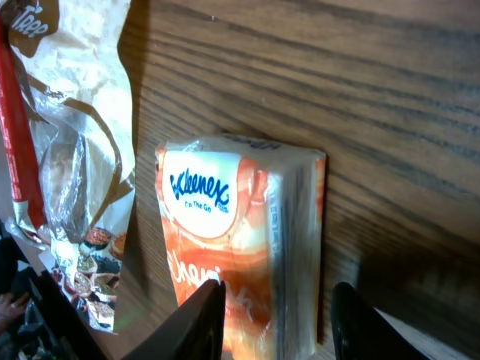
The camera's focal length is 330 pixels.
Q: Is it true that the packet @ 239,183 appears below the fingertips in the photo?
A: no
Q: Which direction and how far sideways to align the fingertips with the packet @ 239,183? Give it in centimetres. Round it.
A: 1 left
